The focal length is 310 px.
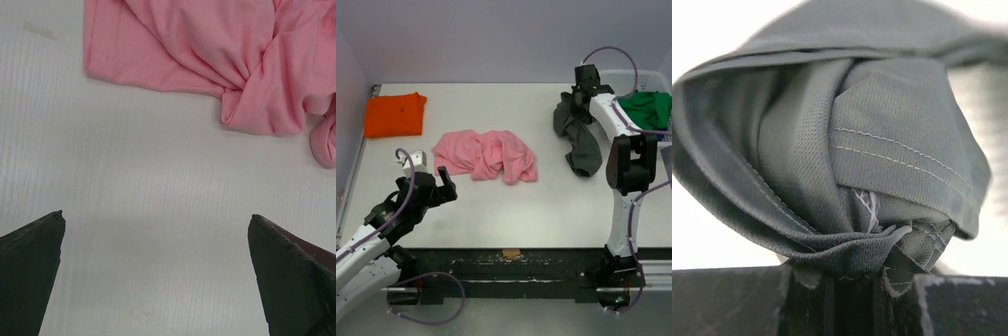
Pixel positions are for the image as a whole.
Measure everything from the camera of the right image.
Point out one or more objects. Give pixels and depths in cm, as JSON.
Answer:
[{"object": "grey t-shirt", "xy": [836, 161], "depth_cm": 11.6}]

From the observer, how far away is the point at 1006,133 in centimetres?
22.4

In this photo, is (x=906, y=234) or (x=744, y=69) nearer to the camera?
(x=906, y=234)

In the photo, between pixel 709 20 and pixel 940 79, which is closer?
pixel 940 79

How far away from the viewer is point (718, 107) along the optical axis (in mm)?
131

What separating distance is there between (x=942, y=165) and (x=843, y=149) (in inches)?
1.67

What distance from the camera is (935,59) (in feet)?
0.596

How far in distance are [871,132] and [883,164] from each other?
1.4 centimetres

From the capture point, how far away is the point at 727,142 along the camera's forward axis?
5.00 inches

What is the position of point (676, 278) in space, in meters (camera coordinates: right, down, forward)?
(-0.018, 0.012, 0.034)

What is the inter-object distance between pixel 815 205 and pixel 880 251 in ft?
0.096

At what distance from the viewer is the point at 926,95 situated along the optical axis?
137mm

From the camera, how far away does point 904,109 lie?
0.128 meters

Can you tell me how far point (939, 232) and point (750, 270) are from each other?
105 millimetres

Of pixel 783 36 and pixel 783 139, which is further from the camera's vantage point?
pixel 783 36

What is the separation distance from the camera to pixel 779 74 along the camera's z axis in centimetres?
14.2

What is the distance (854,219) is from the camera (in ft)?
0.380

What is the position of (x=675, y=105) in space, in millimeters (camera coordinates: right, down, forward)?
(-62, -24, 119)
